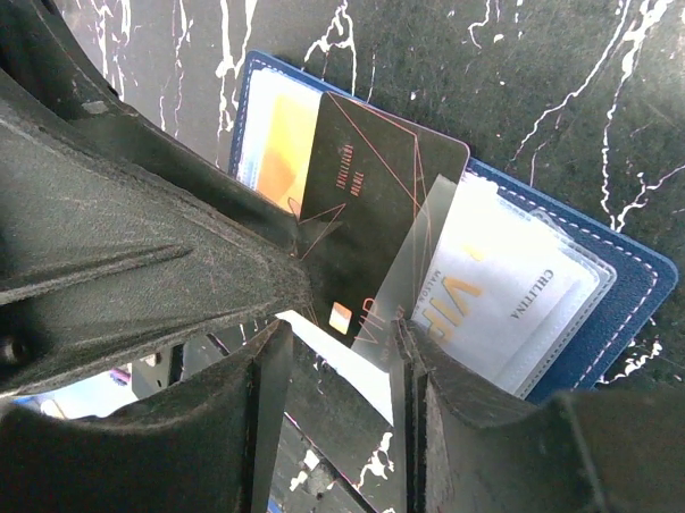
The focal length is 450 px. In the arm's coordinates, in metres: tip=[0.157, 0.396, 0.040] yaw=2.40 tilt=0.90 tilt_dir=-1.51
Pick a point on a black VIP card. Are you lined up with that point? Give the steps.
Black VIP card: pixel (377, 164)
Spot straight below the gripper: (365, 315)
Offset right in the image ≈ 0.003 m
Offset up in the image ≈ 0.053 m
Image right, in the arm's axes = (cos(yaw), sin(yaw)) = (cos(2.40), sin(2.40)) = (-0.737, 0.675)
Image up, in the arm's axes = (-sin(yaw), cos(yaw)) = (-0.675, -0.737)
Move = offset right × image right + offset up × image up = 0.003 × (-0.737, 0.675) + 0.053 × (-0.675, -0.737) = (-0.038, -0.037) m
New position = tip + move = (0.157, 0.396) + (-0.038, -0.037) = (0.119, 0.359) m
Distance to move = √((-0.038)² + (-0.037)²) = 0.053 m
Lined up (within 0.02 m)? 0.053 ≥ 0.02, so no
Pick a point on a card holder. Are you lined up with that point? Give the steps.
Card holder: pixel (644, 277)
Spot straight below the gripper: (365, 315)
Offset right in the image ≈ 0.081 m
Offset up in the image ≈ 0.029 m
Image right, in the arm's axes = (cos(yaw), sin(yaw)) = (cos(2.40), sin(2.40)) = (-0.737, 0.675)
Image up, in the arm's axes = (-sin(yaw), cos(yaw)) = (-0.675, -0.737)
Move = offset right × image right + offset up × image up = 0.081 × (-0.737, 0.675) + 0.029 × (-0.675, -0.737) = (-0.079, 0.033) m
New position = tip + move = (0.157, 0.396) + (-0.079, 0.033) = (0.078, 0.429) m
Distance to move = √((-0.079)² + 0.033²) = 0.086 m
Lined up (within 0.02 m)? 0.086 ≥ 0.02, so no
